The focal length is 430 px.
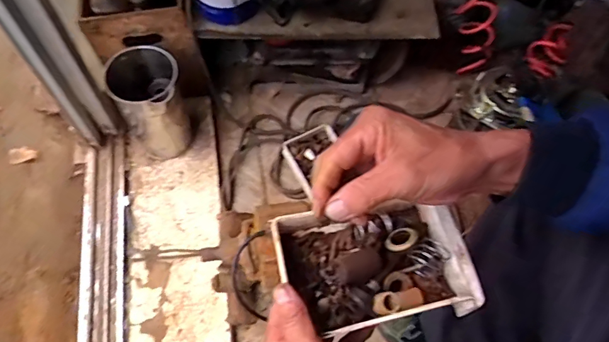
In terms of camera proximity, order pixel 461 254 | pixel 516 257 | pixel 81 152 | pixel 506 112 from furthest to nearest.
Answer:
pixel 81 152 → pixel 506 112 → pixel 516 257 → pixel 461 254

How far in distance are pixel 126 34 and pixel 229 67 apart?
0.906 feet

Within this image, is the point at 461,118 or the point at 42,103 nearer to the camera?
the point at 461,118

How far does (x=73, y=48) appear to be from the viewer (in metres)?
0.755

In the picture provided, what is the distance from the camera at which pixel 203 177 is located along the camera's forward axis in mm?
916

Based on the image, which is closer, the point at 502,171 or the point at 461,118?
the point at 502,171

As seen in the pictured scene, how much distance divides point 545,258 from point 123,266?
697 mm

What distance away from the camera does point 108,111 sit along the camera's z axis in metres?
0.871

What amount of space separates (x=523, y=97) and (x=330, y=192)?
1.769 feet

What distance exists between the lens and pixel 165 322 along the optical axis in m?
0.764

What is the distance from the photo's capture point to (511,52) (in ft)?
3.476

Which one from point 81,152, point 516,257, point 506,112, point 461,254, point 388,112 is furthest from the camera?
point 81,152

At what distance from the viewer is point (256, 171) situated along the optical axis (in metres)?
0.943

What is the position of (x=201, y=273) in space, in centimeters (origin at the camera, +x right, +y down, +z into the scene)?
(-20.0, 20.0, 81.4)

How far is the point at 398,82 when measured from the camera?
105.2 cm

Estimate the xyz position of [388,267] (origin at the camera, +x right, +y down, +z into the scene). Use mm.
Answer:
(80, 94, 416)

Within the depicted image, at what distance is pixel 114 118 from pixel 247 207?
331mm

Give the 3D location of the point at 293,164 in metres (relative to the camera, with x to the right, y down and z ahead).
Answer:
(-0.026, -0.013, 0.911)

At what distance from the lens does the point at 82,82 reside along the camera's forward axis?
797 millimetres

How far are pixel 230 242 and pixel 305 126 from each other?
0.356 meters

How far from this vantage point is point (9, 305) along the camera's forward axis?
73.3 centimetres

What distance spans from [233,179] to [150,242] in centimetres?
21.8

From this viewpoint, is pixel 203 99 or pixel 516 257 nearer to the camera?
pixel 516 257
